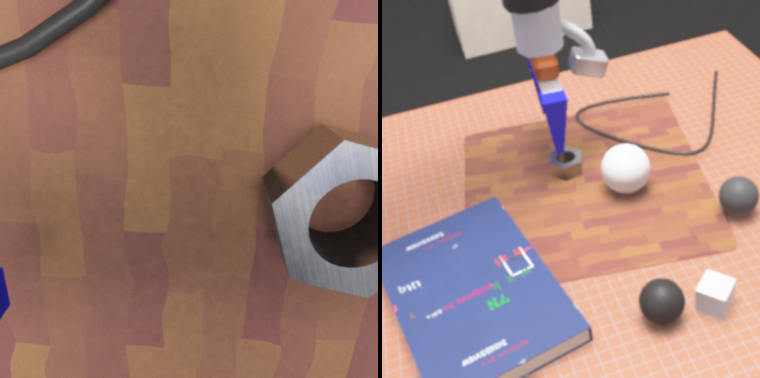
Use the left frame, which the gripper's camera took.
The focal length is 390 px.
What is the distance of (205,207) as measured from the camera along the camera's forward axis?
0.117 meters

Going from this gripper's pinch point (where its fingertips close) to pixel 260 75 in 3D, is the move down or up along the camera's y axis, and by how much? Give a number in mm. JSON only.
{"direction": "up", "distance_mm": 51}

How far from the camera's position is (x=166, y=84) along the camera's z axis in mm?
105

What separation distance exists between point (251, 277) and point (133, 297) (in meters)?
0.039

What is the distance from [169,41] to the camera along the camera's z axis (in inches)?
4.00

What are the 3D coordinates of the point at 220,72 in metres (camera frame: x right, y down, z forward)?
(0.008, -0.031, 0.103)

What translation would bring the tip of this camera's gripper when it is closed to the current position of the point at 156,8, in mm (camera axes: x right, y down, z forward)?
(-14, -66, 15)

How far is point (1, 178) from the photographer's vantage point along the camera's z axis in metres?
0.117

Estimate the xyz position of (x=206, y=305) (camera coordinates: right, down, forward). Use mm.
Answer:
(6, 38, 130)

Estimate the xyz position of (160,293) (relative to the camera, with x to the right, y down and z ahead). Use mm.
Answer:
(-9, 34, 129)

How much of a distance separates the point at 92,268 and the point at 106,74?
2.37 inches

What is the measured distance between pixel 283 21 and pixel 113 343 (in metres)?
0.115

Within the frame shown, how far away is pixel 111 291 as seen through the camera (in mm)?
129

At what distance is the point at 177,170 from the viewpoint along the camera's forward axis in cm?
11.4

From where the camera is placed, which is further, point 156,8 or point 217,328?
point 217,328

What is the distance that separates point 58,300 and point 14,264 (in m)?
0.018

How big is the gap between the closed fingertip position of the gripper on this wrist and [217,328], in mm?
55

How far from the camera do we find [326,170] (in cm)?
9.0

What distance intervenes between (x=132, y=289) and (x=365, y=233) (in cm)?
7.4

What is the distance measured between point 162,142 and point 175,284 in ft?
0.154

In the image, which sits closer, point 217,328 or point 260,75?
point 260,75

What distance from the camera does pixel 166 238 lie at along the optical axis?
0.122 meters

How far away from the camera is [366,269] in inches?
3.89
